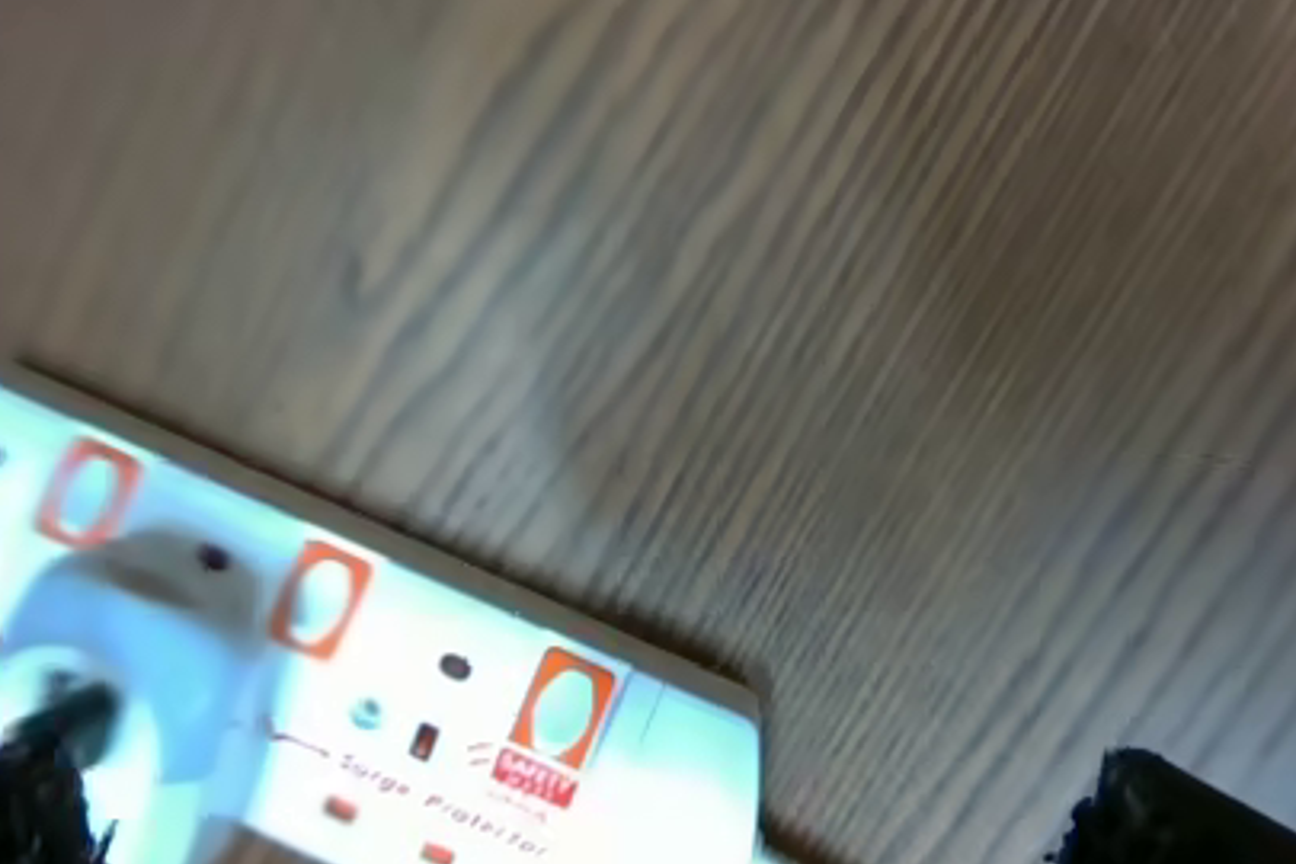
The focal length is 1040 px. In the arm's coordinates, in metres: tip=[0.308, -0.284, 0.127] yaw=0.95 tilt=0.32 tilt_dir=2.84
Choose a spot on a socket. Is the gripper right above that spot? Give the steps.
Socket: pixel (363, 696)
Spot straight below the gripper: (675, 506)
Gap right in the image ≈ -0.061 m
Gap up in the image ≈ -0.035 m
Image right, in the arm's axes = (cos(yaw), sin(yaw)) = (cos(0.95), sin(0.95)) = (0.582, 0.813)
Image up, in the arm's axes = (-sin(yaw), cos(yaw)) = (-0.813, 0.582)
Move = gap right × image right + gap up × image up = -0.061 × (0.582, 0.813) + (-0.035) × (-0.813, 0.582) = (-0.007, -0.070) m
Target = tip + move = (0.308, -0.284) + (-0.007, -0.070) = (0.301, -0.354) m
Length of the move = √((-0.007)² + (-0.070)²) = 0.070 m
Lined up (within 0.02 m)? 0.070 ≥ 0.02, so no
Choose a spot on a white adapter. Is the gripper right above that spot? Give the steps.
White adapter: pixel (184, 686)
Spot straight below the gripper: (675, 506)
Gap right in the image ≈ -0.083 m
Gap up in the image ≈ -0.023 m
Image right, in the arm's axes = (cos(yaw), sin(yaw)) = (cos(0.95), sin(0.95)) = (0.582, 0.813)
Image up, in the arm's axes = (-sin(yaw), cos(yaw)) = (-0.813, 0.582)
Move = gap right × image right + gap up × image up = -0.083 × (0.582, 0.813) + (-0.023) × (-0.813, 0.582) = (-0.030, -0.081) m
Target = tip + move = (0.308, -0.284) + (-0.030, -0.081) = (0.278, -0.365) m
Length of the move = √((-0.030)² + (-0.081)²) = 0.086 m
Lined up (within 0.02 m)? 0.086 ≥ 0.02, so no
